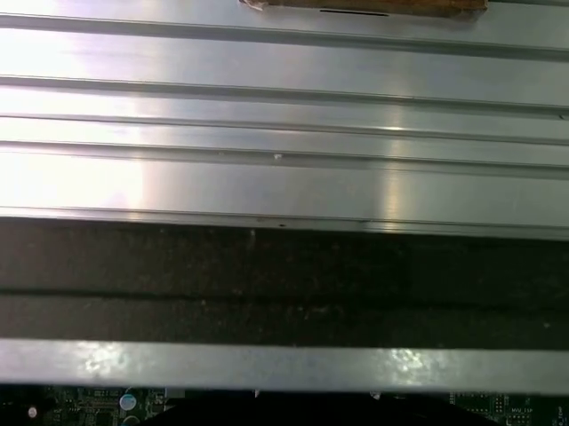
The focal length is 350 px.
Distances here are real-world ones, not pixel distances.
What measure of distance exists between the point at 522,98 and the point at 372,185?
0.12 metres

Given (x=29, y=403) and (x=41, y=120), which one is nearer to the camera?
(x=29, y=403)

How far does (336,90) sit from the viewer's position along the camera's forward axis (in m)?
0.22

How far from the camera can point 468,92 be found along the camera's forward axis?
0.23 metres

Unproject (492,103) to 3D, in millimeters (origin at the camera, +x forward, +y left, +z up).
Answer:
(224, -134, 74)

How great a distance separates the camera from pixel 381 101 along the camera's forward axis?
0.733 feet

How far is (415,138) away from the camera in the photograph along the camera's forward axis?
0.22m

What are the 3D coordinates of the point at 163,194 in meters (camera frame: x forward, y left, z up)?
(0.213, 0.073, 0.014)

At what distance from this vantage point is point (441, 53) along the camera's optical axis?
228mm

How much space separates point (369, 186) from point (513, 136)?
0.10 meters

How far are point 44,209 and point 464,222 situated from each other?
0.831 feet

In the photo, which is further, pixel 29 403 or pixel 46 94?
pixel 46 94

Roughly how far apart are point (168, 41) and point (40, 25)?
0.264ft

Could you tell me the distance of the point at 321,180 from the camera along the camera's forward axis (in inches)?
8.62

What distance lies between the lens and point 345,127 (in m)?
0.22

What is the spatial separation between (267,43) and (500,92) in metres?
0.15

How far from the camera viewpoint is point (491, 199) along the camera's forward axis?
21.6 cm

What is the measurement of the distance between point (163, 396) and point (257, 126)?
16.0 cm

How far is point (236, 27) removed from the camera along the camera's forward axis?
0.22 metres

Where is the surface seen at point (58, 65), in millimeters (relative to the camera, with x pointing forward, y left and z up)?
(216, 140, 95)

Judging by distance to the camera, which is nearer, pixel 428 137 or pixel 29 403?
pixel 29 403
